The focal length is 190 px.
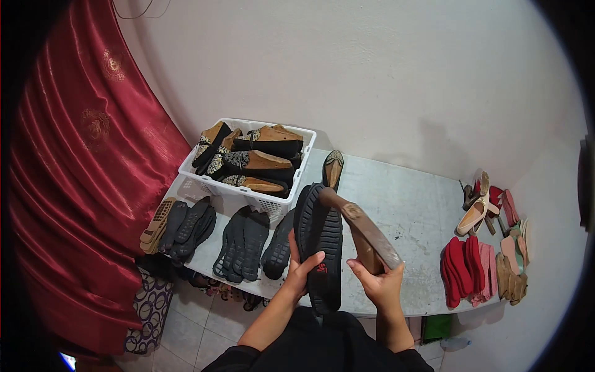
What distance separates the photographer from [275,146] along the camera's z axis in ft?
2.095

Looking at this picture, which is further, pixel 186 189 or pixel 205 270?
pixel 186 189

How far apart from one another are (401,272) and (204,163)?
66.8cm

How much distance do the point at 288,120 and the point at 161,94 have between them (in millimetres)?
724

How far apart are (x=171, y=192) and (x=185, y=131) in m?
0.402

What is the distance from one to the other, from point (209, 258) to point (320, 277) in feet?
1.516

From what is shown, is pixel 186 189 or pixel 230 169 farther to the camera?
pixel 186 189

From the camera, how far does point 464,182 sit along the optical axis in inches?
30.61

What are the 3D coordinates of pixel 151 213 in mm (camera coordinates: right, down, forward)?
(-757, 151, 730)

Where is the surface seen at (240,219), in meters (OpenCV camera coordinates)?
(-0.217, 0.126, 0.642)

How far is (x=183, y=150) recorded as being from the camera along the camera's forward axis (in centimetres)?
92.8

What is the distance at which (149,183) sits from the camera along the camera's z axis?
721 millimetres

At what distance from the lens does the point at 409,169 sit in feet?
2.775

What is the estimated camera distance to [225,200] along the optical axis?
72.2 cm

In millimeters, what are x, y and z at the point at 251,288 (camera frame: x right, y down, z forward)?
(-162, 335, 531)

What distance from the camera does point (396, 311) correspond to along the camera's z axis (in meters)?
0.223

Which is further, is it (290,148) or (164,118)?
(164,118)

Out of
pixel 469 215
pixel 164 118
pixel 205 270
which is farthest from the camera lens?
pixel 164 118

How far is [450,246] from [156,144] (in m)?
1.406

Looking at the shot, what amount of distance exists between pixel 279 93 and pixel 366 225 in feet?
2.280

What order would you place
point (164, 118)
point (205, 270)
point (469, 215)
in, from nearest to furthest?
point (205, 270)
point (469, 215)
point (164, 118)

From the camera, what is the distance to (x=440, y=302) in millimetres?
465

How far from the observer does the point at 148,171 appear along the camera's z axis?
2.320ft
